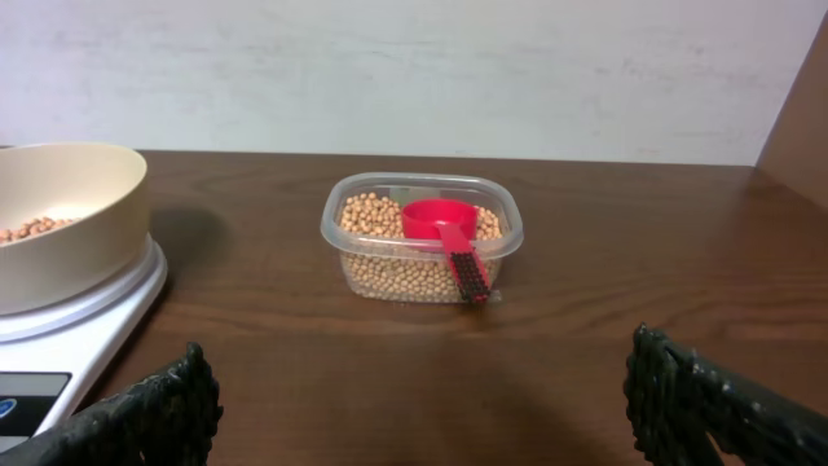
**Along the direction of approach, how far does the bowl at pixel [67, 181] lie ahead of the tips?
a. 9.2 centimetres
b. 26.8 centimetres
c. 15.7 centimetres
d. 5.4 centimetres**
b. 26.8 centimetres

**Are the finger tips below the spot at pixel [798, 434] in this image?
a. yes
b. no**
b. no

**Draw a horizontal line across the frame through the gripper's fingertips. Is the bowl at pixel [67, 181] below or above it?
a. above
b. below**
a. above

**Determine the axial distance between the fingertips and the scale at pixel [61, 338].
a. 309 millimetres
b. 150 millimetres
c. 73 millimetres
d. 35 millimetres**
b. 150 millimetres

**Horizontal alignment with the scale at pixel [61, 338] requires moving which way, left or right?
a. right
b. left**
b. left

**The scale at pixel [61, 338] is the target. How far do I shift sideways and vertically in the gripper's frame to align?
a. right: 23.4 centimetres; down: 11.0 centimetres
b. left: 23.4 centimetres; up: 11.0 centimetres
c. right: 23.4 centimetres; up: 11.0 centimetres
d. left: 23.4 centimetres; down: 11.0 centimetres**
d. left: 23.4 centimetres; down: 11.0 centimetres

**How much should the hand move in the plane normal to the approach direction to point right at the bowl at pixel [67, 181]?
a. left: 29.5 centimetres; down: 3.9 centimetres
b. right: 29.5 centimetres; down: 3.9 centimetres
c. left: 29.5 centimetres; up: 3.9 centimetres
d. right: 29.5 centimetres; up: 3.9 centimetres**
a. left: 29.5 centimetres; down: 3.9 centimetres

